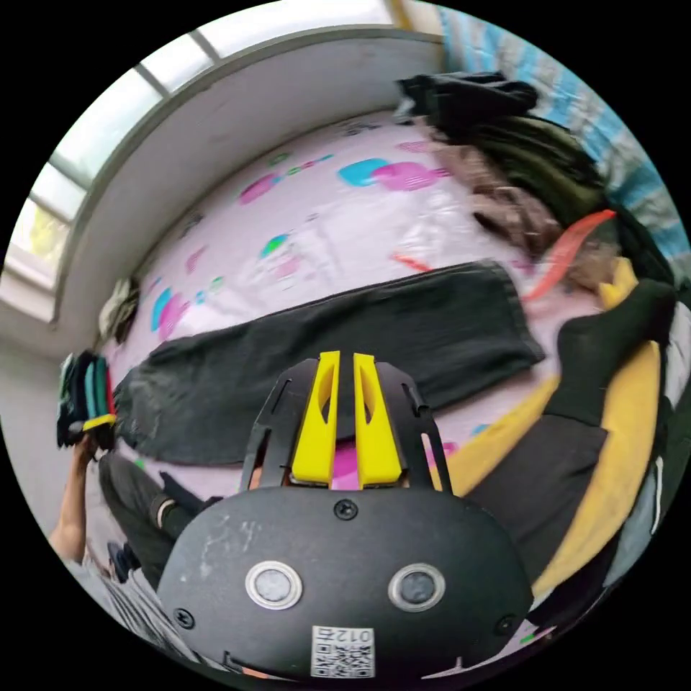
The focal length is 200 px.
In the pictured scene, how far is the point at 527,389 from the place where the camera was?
26.3 cm

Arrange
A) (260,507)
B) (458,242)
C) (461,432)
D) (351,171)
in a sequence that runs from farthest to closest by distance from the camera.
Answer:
(351,171), (458,242), (461,432), (260,507)

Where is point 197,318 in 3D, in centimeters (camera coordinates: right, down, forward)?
(-42.7, -9.6, 48.1)

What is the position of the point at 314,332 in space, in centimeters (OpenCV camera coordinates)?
(-5.9, -3.6, 36.0)

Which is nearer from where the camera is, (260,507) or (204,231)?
(260,507)

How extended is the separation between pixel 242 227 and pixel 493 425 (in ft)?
2.62

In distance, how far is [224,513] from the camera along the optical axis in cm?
3.8

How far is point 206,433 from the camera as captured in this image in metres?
0.38

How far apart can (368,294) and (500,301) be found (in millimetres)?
239

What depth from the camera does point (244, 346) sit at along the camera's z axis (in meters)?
0.39

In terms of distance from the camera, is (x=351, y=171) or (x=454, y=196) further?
(x=351, y=171)

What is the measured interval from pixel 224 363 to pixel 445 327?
0.44 metres

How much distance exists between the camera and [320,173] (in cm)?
49.9

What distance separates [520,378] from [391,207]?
44.9 cm

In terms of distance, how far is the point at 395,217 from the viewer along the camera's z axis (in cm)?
39.3

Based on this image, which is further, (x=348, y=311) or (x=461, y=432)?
(x=348, y=311)

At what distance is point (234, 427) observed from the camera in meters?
0.36

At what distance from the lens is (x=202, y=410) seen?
1.279 feet

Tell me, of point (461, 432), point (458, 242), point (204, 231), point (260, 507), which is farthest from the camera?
point (204, 231)

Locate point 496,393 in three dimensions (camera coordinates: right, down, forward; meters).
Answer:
(0.244, 0.067, 0.278)

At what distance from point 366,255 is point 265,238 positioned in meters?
0.30

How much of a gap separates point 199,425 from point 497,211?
2.618ft

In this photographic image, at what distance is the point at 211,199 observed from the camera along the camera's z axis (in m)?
0.66
